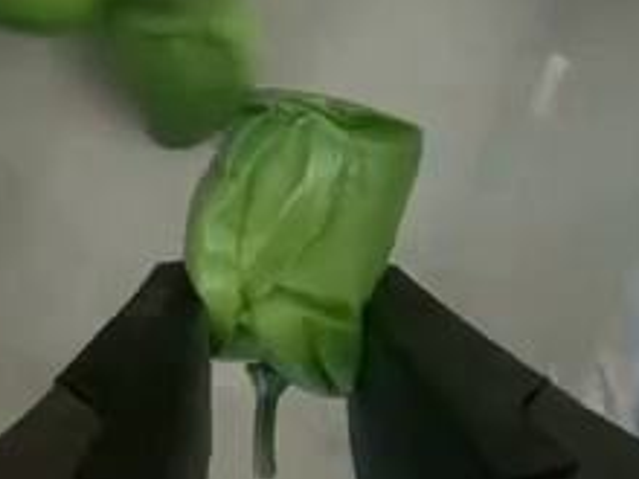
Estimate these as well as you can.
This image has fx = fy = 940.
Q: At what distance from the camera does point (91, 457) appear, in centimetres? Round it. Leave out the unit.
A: 6
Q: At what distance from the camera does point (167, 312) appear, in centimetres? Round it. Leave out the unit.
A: 9
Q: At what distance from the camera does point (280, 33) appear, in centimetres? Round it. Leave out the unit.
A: 19
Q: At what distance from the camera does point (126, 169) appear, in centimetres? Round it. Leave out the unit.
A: 18
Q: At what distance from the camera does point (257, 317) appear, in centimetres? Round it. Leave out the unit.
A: 9
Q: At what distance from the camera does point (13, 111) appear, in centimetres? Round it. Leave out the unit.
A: 16
